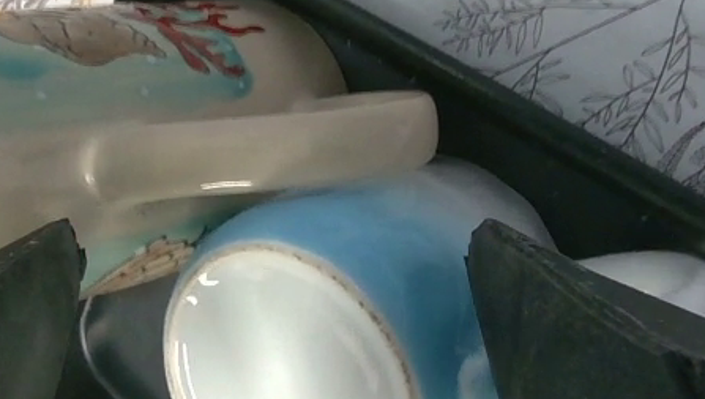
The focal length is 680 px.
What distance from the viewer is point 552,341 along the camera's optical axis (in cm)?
10.9

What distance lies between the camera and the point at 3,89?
5.21 inches

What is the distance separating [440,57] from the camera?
0.636 feet

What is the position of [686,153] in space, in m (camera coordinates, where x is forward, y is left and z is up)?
(0.190, -0.088, 0.013)

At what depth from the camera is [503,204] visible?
0.191m

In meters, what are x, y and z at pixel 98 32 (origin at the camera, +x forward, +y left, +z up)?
(0.162, 0.064, 0.042)

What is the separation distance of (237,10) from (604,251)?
0.133 meters

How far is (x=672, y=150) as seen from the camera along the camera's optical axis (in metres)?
0.192

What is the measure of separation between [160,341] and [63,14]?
182 millimetres

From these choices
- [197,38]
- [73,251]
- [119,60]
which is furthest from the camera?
[197,38]

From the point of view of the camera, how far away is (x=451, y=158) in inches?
8.57

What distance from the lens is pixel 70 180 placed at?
142mm

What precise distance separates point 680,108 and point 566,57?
0.105 feet

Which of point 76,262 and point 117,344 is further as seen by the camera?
point 117,344

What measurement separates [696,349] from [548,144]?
0.420 ft

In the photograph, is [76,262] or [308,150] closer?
[76,262]

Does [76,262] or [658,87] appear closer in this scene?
[76,262]

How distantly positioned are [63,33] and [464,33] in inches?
4.68

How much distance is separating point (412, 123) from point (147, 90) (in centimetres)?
6.7

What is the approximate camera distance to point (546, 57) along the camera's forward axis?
202 millimetres

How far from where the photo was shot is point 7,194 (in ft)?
0.429

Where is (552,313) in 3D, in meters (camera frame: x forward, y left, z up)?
(0.108, -0.030, -0.017)

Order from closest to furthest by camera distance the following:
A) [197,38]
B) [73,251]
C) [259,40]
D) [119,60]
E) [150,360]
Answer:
[73,251], [119,60], [197,38], [259,40], [150,360]
